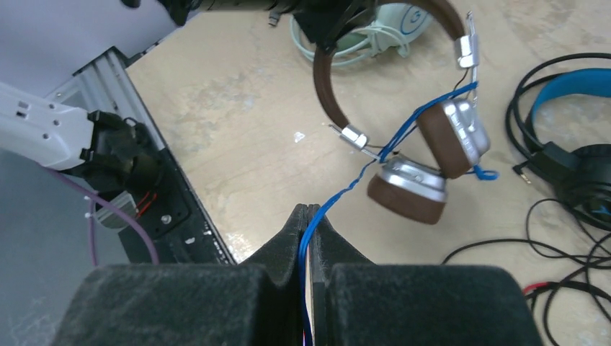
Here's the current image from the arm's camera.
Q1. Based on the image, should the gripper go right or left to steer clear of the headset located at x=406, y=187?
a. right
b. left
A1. b. left

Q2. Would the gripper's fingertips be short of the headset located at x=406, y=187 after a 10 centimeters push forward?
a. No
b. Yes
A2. a. No

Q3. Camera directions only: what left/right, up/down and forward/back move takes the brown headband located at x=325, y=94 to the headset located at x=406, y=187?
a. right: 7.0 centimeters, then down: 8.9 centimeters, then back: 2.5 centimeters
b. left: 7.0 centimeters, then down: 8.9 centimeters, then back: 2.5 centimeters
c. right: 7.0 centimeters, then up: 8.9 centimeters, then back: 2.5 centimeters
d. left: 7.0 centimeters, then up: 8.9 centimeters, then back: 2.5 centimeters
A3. a. right: 7.0 centimeters, then down: 8.9 centimeters, then back: 2.5 centimeters

